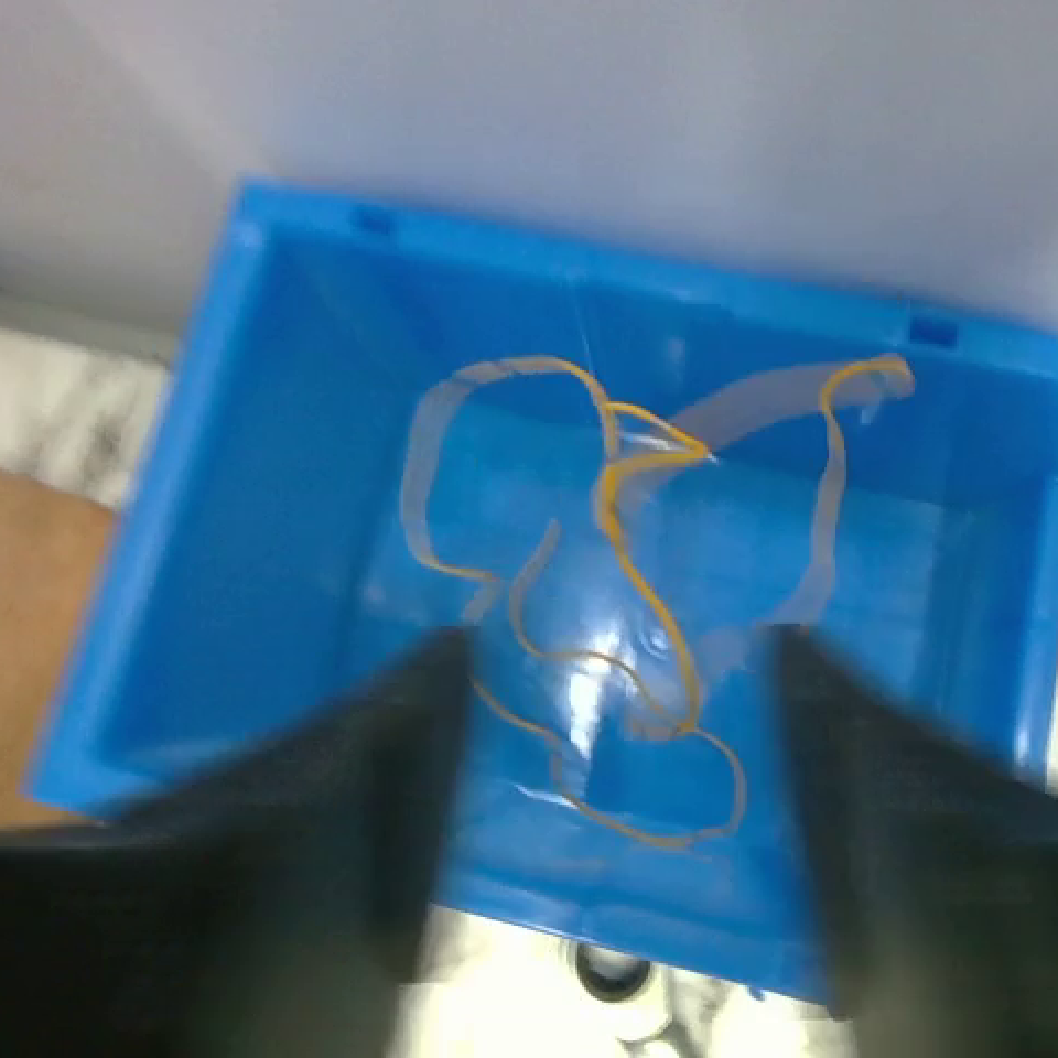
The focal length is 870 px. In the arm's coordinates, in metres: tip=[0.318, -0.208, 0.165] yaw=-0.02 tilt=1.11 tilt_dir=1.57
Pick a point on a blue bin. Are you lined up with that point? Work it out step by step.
Blue bin: at (265, 583)
Where the gripper would land if it went straight down: (663, 694)
Offset right in the image ≈ -0.107 m
Offset up in the image ≈ 0.028 m
Image right, in the arm's axes = (cos(yaw), sin(yaw)) = (cos(-0.02), sin(-0.02)) = (1.000, -0.020)
Image up, in the arm's axes = (-sin(yaw), cos(yaw)) = (0.020, 1.000)
Move = offset right × image right + offset up × image up = -0.107 × (1.000, -0.020) + 0.028 × (0.020, 1.000) = (-0.106, 0.030) m
New position = tip + move = (0.318, -0.208) + (-0.106, 0.030) = (0.212, -0.178) m
Length of the move = √((-0.106)² + 0.030²) = 0.110 m
Lined up (within 0.02 m)? 0.110 ≥ 0.02, so no
